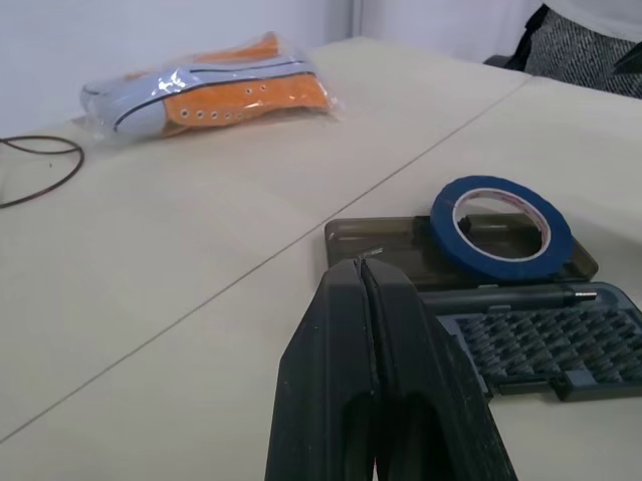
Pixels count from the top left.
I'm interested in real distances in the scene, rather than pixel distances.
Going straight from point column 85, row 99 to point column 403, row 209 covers 37.9 centimeters.
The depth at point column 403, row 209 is 35.9 centimeters.
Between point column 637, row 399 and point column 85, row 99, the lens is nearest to point column 637, row 399.
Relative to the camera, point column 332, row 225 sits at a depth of 32.2 centimeters.
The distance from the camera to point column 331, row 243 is 30.7 centimeters.
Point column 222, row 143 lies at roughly 45.0 centimeters from the camera.
